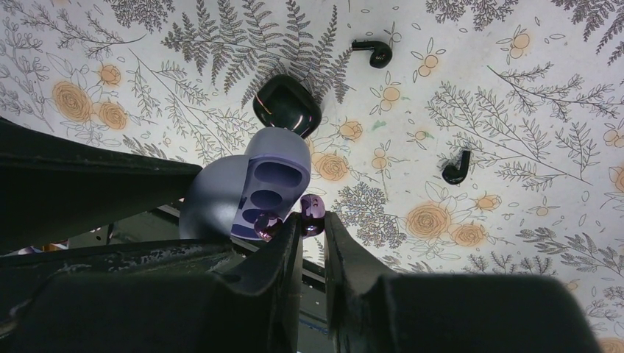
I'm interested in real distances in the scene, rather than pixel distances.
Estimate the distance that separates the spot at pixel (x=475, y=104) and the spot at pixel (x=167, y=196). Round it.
Estimated: 23 cm.
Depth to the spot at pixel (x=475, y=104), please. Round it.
Looks like 25 cm.
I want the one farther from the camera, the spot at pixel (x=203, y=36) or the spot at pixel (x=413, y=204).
The spot at pixel (x=413, y=204) is the more distant one.
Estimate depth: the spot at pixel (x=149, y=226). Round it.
Maybe 36 cm.
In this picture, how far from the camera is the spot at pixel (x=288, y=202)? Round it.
It's about 14 cm away.
